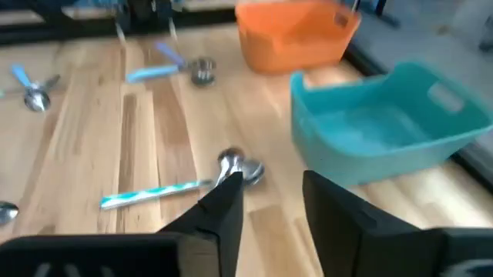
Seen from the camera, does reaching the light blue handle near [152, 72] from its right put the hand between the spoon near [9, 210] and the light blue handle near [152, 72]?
no

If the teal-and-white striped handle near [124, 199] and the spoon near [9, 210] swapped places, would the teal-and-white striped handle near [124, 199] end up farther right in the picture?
no

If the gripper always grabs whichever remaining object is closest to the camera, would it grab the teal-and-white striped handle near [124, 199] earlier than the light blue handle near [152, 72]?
yes

